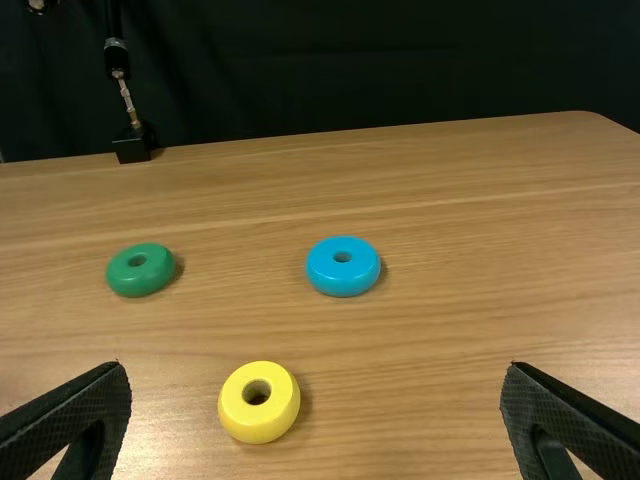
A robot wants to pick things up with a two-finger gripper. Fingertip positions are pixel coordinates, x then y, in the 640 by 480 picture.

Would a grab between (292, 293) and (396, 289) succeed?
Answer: No

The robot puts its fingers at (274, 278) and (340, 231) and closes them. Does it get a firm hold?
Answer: No

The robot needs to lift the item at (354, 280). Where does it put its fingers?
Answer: [[294, 273], [392, 271]]

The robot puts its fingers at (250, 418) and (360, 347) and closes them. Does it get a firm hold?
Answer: No

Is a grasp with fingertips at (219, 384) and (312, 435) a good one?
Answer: Yes

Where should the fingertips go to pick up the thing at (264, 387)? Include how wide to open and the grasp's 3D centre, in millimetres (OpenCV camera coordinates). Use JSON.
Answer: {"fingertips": [[204, 430], [315, 389]], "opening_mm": 71, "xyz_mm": [-32, 103, 237]}

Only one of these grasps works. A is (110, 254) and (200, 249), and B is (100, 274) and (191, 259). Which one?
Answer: B

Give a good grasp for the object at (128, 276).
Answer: [[97, 293], [186, 258]]

